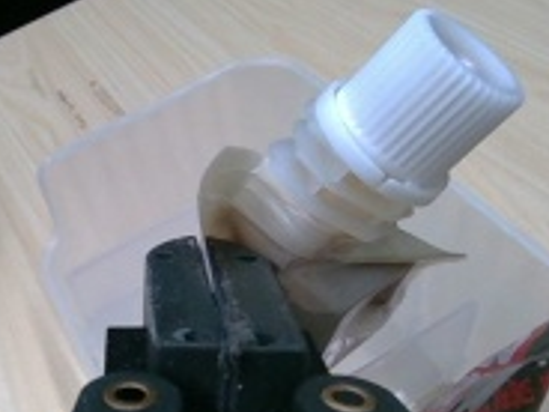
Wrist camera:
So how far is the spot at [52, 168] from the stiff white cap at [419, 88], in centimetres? approx 21.9 centimetres
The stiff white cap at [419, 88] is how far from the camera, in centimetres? Maybe 9.0 centimetres.
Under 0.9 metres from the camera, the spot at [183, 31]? Yes
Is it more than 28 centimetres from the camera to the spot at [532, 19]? Yes
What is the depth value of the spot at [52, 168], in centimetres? Estimated at 27.6 centimetres.
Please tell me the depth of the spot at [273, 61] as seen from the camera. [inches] That's 11.9 inches.
